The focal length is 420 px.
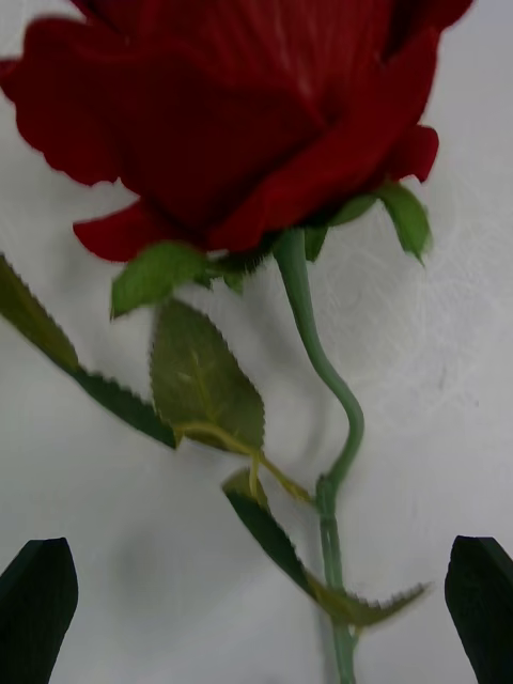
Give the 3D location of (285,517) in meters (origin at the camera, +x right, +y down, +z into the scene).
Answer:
(0.012, 0.058, 0.139)

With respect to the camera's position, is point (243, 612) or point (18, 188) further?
point (243, 612)

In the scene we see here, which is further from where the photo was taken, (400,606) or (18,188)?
(400,606)

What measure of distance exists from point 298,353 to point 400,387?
36 millimetres

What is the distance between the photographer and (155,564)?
13.7 cm

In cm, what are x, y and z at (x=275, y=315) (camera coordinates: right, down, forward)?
(0.7, -0.8, 12.9)

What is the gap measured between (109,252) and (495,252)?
11.8 centimetres

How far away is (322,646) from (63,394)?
0.409 feet

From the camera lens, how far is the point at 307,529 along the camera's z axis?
140mm

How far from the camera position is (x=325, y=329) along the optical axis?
0.131m

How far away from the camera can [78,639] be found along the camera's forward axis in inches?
5.43

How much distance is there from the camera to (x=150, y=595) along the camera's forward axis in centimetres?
13.8

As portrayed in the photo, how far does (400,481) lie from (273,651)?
75 millimetres

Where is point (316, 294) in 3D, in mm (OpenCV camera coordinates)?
(20, -15, 129)

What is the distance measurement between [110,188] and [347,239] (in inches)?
2.80

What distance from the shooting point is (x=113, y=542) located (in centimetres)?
13.4

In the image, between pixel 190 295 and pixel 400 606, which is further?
pixel 400 606

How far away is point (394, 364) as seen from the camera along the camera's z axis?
0.135 metres

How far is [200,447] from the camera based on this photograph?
0.436 ft

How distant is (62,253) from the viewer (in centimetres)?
12.0

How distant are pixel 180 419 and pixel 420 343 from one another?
80 mm
